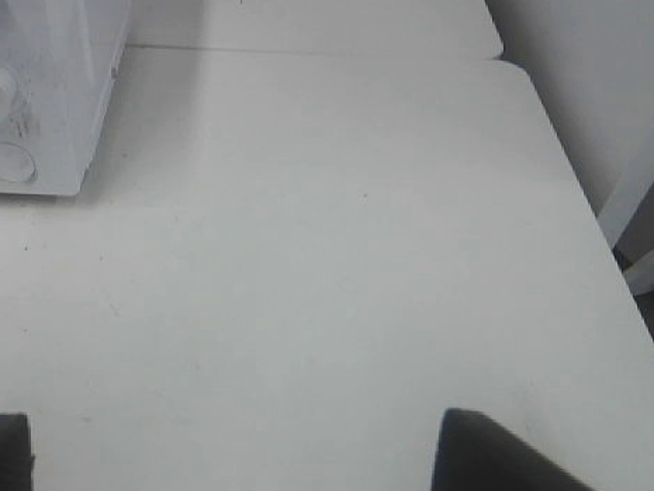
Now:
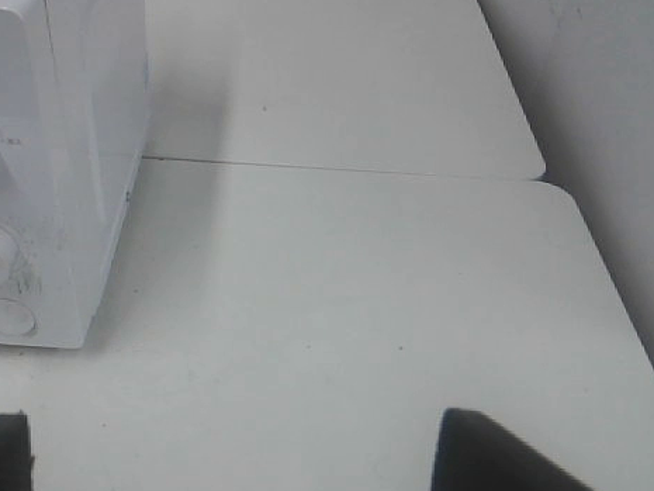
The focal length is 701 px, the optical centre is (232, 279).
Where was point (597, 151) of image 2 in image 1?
[550, 30]
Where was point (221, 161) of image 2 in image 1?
[201, 47]
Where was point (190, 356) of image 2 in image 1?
[176, 205]
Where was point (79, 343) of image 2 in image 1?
[75, 190]
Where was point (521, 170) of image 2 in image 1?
[480, 51]
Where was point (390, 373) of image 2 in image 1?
[357, 214]
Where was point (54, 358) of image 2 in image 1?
[52, 208]
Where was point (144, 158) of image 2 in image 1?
[128, 43]
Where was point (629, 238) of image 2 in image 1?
[577, 103]
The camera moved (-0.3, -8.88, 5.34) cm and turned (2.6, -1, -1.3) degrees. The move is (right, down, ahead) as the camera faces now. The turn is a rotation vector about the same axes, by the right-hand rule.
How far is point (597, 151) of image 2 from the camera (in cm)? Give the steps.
Same point in image 1: (550, 30)
Lens distortion: small
Corrected for the turn = (550, 30) rotated by (-2.6, 1, 1.3) degrees = (565, 71)
Parallax in y = 71 - 151 = -80 px
Pixels from centre = 71 - 279 = -208 px
Depth = (focal length * move down - pixels from centre * move ahead) / parallax = (701 * (-8.88) - (-208) * 5.34) / (-80) = (-6224.88 - (-1110.72)) / (-80) = -5114.16 / (-80) = 63.9 cm
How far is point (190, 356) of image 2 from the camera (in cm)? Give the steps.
Same point in image 1: (176, 205)
Lens distortion: small
Corrected for the turn = (176, 205) rotated by (-2.6, 1, 1.3) degrees = (190, 236)
Parallax in y = 236 - 356 = -120 px
Pixels from centre = 236 - 279 = -43 px
Depth = (focal length * move down - pixels from centre * move ahead) / parallax = (701 * (-8.88) - (-43) * 5.34) / (-120) = (-6224.88 - (-229.62)) / (-120) = -5995.26 / (-120) = 50.0 cm
